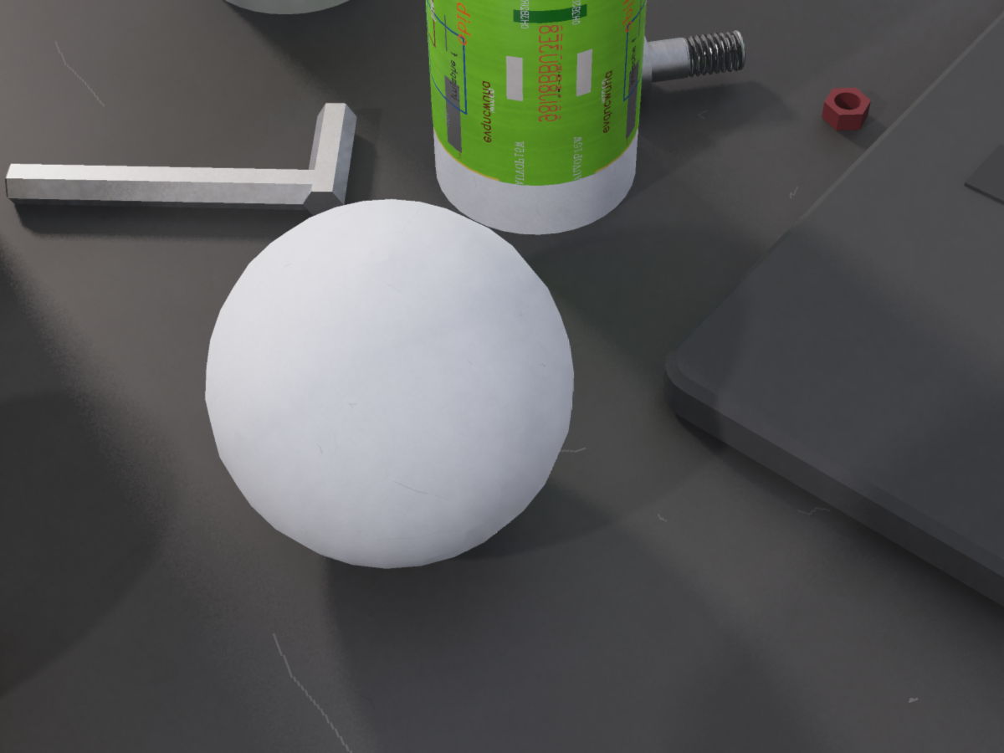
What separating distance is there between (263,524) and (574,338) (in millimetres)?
78

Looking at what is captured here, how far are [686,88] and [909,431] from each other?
122 millimetres

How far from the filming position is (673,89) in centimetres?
41.5

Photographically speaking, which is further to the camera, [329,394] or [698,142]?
[698,142]

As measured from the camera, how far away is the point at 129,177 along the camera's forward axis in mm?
385

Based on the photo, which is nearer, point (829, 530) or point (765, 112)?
point (829, 530)

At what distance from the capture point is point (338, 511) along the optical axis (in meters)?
0.29

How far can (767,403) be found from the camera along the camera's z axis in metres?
0.34

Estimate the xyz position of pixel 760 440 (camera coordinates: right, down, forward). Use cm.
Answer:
(5.1, 1.3, 33.3)

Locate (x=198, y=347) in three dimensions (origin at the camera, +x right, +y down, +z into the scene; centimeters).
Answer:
(-6.4, -0.6, 36.3)

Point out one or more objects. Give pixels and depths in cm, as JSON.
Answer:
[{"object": "ball", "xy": [389, 383], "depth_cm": 27.8}, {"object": "nut", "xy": [852, 105], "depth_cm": 40.8}]

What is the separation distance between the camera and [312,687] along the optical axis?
30.9cm

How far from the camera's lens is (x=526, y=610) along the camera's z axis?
0.32 meters

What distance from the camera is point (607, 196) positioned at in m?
0.38

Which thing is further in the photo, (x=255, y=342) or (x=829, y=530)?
(x=829, y=530)

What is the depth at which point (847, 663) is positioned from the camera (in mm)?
311

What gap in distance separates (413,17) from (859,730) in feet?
0.72

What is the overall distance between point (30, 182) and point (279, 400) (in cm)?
13.3
